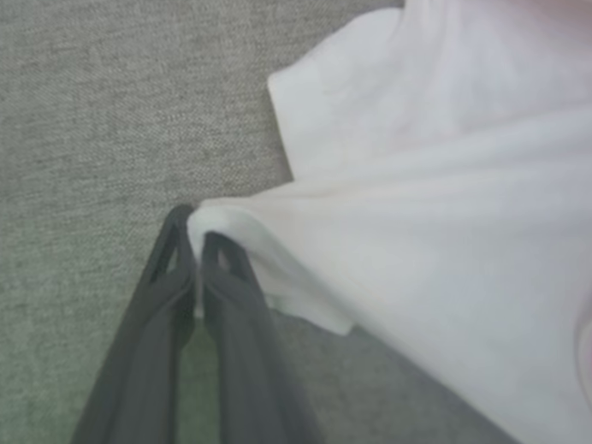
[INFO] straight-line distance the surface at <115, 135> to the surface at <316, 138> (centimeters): 5.4
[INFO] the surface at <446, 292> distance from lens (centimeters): 10.8
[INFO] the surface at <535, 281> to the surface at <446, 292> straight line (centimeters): 2.3
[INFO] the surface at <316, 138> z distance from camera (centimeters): 11.2
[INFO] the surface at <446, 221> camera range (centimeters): 10.9
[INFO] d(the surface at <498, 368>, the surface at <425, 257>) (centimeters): 3.0
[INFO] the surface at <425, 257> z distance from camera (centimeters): 10.8
